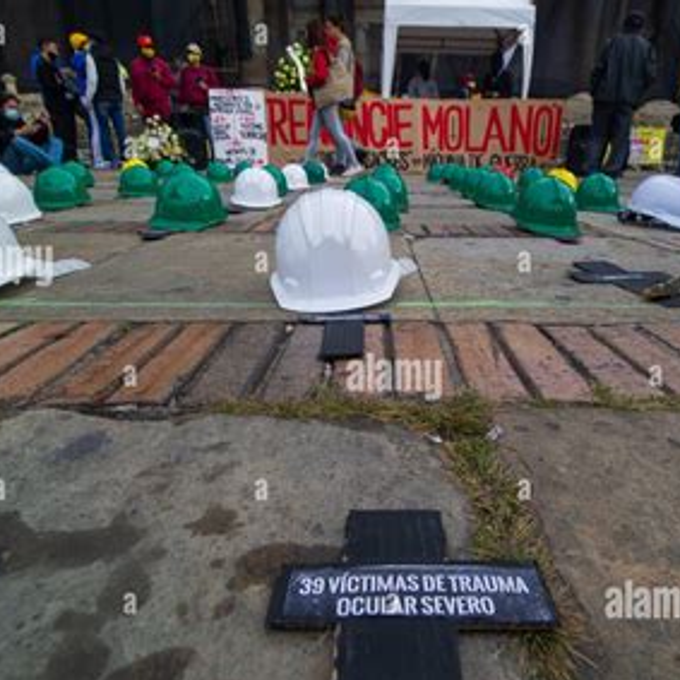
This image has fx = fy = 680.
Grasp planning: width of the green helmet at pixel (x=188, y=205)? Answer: 0.20 metres
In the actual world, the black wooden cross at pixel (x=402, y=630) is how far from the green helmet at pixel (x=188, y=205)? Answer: 1.74 metres
